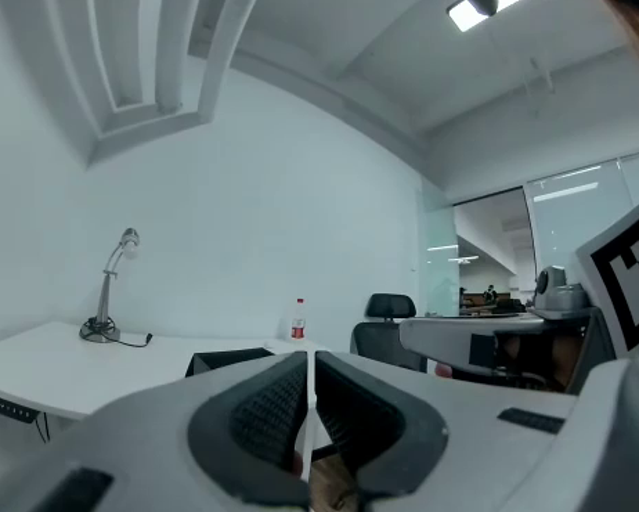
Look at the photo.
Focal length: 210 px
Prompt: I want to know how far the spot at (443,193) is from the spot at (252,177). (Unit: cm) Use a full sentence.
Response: The actual distance between the spot at (443,193) and the spot at (252,177) is close to 243.9 centimeters.

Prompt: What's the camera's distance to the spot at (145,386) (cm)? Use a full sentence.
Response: The spot at (145,386) lies at roughly 36.4 centimeters from the camera.

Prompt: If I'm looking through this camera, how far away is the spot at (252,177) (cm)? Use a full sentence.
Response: From where the picture was taken, the spot at (252,177) is about 107.5 centimeters away.

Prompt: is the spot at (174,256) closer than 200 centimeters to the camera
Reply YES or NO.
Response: YES.

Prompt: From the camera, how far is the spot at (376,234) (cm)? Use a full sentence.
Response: The z-distance from the camera to the spot at (376,234) is 160.1 centimeters.

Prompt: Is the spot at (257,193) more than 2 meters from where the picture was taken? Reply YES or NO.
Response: NO.

